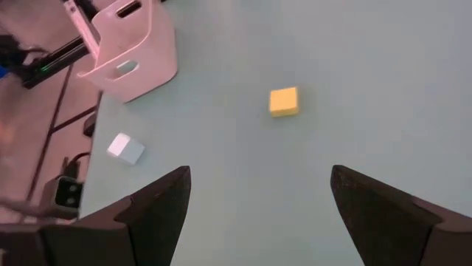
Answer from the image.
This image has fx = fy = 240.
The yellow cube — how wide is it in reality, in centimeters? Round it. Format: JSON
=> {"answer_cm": 3}
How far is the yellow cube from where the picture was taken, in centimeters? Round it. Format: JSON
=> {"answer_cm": 27}
